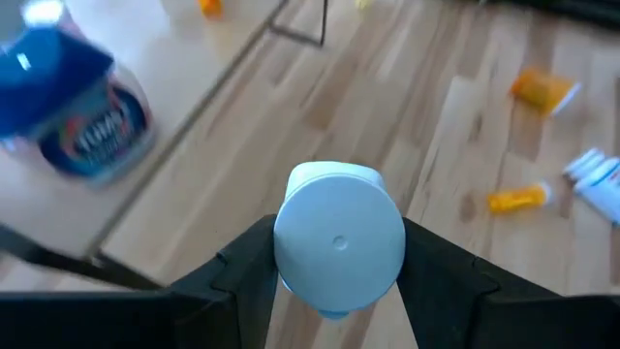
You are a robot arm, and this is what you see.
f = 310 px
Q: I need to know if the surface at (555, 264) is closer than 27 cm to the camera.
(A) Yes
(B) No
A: (B)
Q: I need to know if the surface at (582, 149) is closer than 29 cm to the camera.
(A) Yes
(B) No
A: (B)
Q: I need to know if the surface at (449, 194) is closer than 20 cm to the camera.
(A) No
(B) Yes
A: (A)
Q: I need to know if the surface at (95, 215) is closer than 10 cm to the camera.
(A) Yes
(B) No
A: (B)
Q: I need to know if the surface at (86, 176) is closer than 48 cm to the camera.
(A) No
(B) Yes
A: (B)
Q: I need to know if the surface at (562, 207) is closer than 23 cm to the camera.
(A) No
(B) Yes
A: (A)
